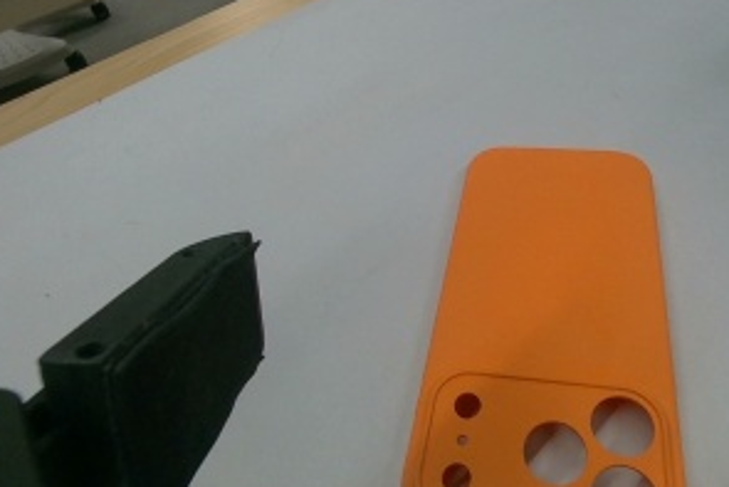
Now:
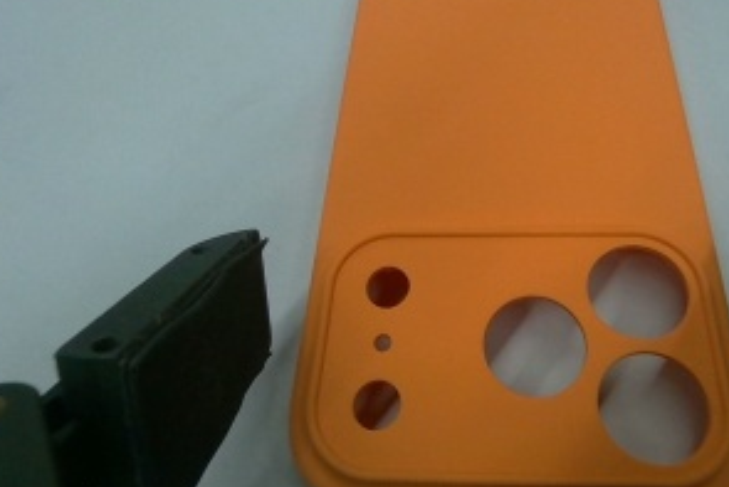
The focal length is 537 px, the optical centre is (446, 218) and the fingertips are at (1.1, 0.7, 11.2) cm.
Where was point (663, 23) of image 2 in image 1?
[659, 241]
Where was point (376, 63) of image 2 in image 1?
[469, 253]
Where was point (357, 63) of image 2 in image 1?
[456, 252]
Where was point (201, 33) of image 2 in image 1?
[349, 216]
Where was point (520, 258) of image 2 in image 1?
[550, 395]
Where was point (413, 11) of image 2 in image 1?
[495, 216]
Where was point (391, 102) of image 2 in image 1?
[476, 281]
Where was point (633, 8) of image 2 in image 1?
[639, 228]
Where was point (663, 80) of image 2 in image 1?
[654, 283]
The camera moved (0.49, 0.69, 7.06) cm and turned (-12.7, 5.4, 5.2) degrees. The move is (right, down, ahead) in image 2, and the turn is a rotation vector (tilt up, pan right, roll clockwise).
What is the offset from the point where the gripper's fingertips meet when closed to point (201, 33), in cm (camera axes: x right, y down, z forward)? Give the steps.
Match in image 1: (349, 216)
Lens distortion: small
Without the rotation = (349, 216) rotated by (12.7, -5.4, -5.2) degrees = (287, 105)
Parallax in x = 287 − 201 = 86 px
Pixels from centre = 287 − 446 = -159 px
Depth = (focal length × move right − pixels from centre × move ahead) / parallax = (537 × 0.49 − (-159) × 7.06) / 86 = (263.13 − (-1122.54)) / 86 = 1385.67 / 86 = 16.1 cm
Right of the camera = (x − centre x) × depth / focal length = (201 − 446) × 16.1 / 537 = -7.3 cm
Down from the camera = (y − centre y) × depth / focal length = (33 − 218) × 16.1 / 537 = -5.5 cm
From the fingertips = (right, down, depth) − fingertips = (-7.3, -5.5, 16.1) − (1.1, 0.7, 11.2) = (-8.4, -6.2, 4.9) cm
Would closing now pinch that exact spot? no
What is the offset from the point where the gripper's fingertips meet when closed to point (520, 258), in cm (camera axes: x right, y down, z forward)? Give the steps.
Match in image 1: (550, 395)
Lens distortion: small, but there's too little parallax to triangulate reliably
Estimated depth ≈ 10.0 cm
Right of the camera = (x − centre x) × depth / focal length = (520 − 446) × 10.0 / 537 = 1.4 cm
Down from the camera = (y − centre y) × depth / focal length = (258 − 218) × 10.0 / 537 = 0.7 cm
From the fingertips = (right, down, depth) − fingertips = (1.4, 0.7, 10.0) − (1.1, 0.7, 11.2) = (0.3, 0.0, -1.2) cm
Would closing now pinch that exact spot? yes
